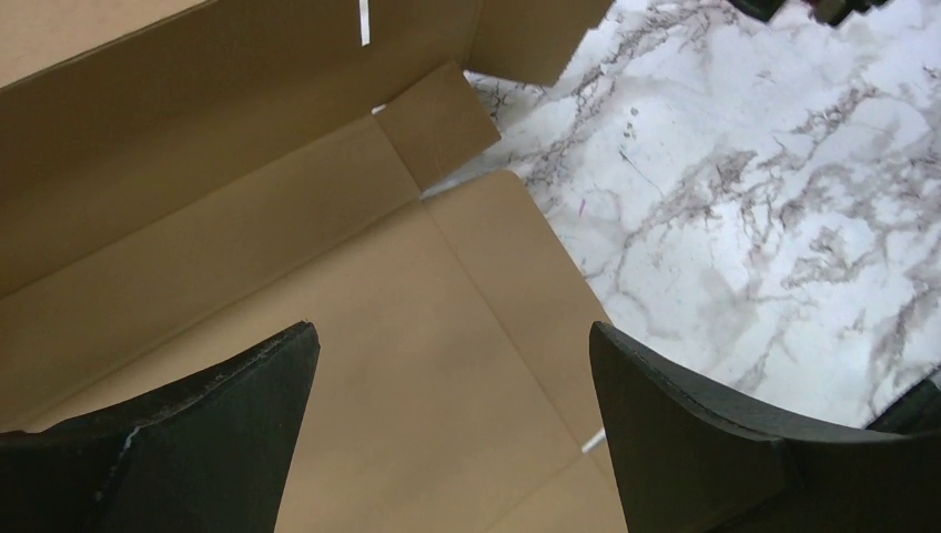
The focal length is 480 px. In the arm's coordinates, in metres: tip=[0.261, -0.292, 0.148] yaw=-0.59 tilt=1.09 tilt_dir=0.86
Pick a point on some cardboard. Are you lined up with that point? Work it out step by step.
Cardboard: at (216, 217)
Spot straight below the gripper: (408, 351)
Gap right in the picture ≈ -0.106 m
Gap up in the picture ≈ 0.072 m
Picture right, in the arm's axes = (cos(yaw), sin(yaw)) = (cos(-0.59), sin(-0.59)) = (0.831, -0.556)
Picture up, in the arm's axes = (-sin(yaw), cos(yaw)) = (0.556, 0.831)
Move = gap right × picture right + gap up × picture up = -0.106 × (0.831, -0.556) + 0.072 × (0.556, 0.831) = (-0.048, 0.119) m
New position = tip + move = (0.261, -0.292) + (-0.048, 0.119) = (0.213, -0.173) m
Length of the move = √((-0.048)² + 0.119²) = 0.128 m
Lined up (within 0.02 m)? 0.128 ≥ 0.02, so no
